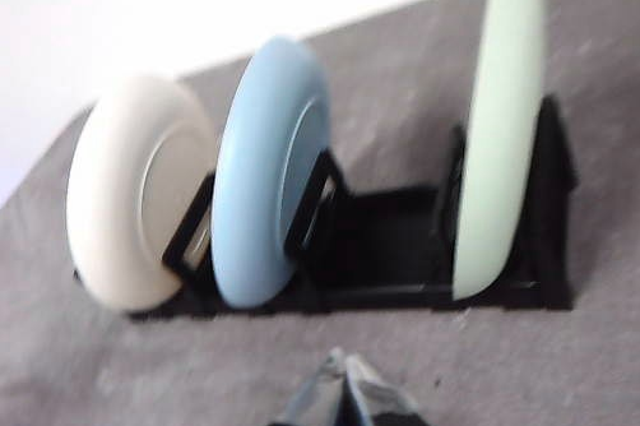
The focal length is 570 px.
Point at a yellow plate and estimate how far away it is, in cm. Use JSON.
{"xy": [131, 208], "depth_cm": 42.1}
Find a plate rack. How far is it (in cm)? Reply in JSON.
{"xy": [374, 268], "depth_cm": 45.5}
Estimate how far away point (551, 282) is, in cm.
34.9
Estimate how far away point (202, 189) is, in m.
0.505
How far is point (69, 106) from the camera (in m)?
1.050
